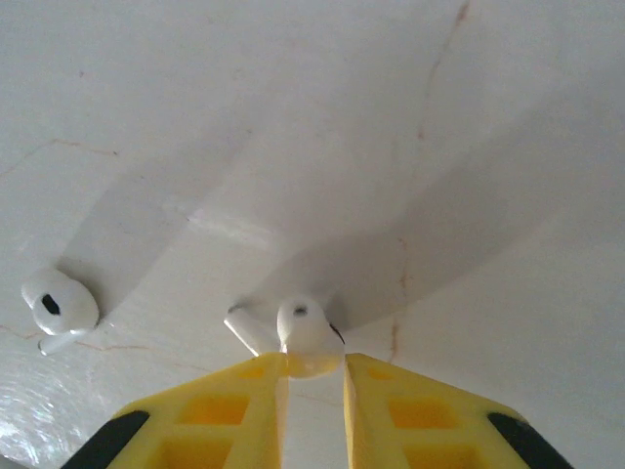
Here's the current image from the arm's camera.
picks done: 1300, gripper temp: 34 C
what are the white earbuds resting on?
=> a pale, veined surface
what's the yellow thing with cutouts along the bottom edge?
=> the gripper's fingers
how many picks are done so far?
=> 1300 picks are done so far.
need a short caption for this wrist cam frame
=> Yellow gripper at two white earbuds
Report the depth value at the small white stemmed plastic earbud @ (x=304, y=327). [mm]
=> 92 mm
